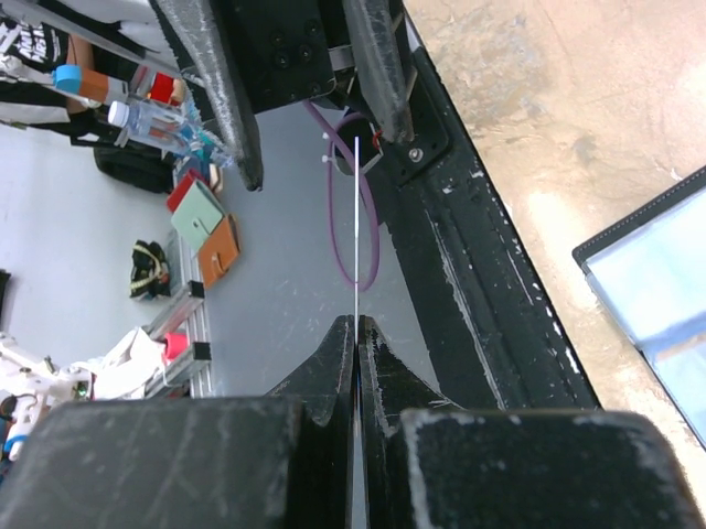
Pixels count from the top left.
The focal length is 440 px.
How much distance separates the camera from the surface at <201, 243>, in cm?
71.9 centimeters
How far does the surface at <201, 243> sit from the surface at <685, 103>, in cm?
65.3 centimeters
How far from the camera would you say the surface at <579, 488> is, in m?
0.030 meters
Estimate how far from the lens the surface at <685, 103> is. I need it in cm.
26.6 centimeters
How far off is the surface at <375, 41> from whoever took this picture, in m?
0.126 meters
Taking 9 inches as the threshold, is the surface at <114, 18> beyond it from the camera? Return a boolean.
true
